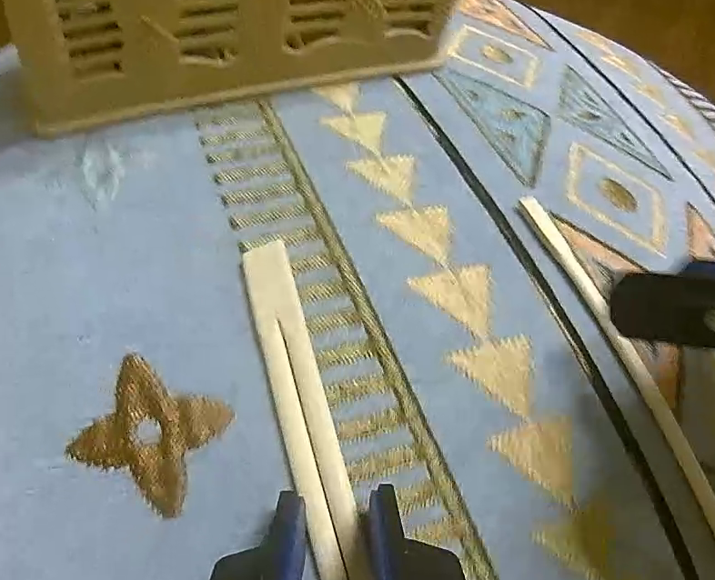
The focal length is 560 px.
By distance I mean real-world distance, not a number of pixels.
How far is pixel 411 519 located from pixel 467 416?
33 millimetres

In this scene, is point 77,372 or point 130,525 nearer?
point 130,525

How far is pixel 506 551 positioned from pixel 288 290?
0.301ft

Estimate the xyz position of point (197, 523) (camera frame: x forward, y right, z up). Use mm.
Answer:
(118, -37, -53)

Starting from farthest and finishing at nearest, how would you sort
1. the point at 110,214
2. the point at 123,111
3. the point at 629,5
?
the point at 629,5
the point at 123,111
the point at 110,214

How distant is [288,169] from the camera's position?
190 millimetres

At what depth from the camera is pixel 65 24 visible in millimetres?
156

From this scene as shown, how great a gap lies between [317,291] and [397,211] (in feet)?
0.14

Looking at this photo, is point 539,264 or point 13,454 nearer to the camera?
point 13,454

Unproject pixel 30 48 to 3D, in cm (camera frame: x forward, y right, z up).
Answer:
(15.7, -11.0, 8.8)

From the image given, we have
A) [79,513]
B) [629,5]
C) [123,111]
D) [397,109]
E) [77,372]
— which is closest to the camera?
[79,513]

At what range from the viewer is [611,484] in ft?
0.46

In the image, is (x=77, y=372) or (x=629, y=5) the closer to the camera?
(x=77, y=372)

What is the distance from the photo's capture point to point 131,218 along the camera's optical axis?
16.8 cm

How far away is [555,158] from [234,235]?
5.34 inches

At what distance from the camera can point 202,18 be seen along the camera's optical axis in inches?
6.94

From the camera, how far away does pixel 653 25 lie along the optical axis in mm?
600

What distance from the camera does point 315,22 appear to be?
0.20 m

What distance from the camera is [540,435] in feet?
0.48

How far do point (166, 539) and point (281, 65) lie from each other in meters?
0.17

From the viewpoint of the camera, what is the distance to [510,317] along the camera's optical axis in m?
0.17

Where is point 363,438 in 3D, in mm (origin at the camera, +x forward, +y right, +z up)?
(137, 2, -37)

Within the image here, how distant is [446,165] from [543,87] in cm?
9.4
